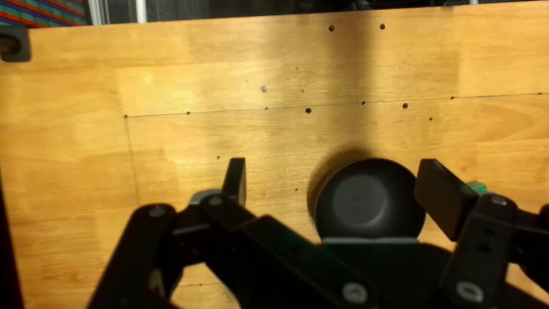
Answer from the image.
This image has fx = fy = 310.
farther from lens, pixel 496,278 or pixel 104,146	pixel 104,146
pixel 449,62 depth (from camera) (millimeters)	511
pixel 442,234 camera range (millimeters)	543
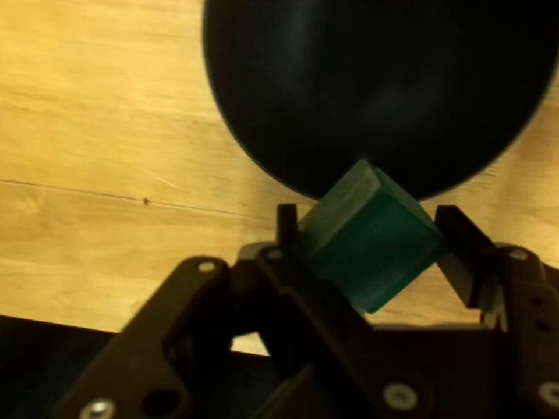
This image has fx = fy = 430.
farther from lens, pixel 259,394 or pixel 261,135	pixel 259,394
pixel 36,64 depth (from camera) (millimeters)	305
pixel 272,234 camera range (millimeters)	334
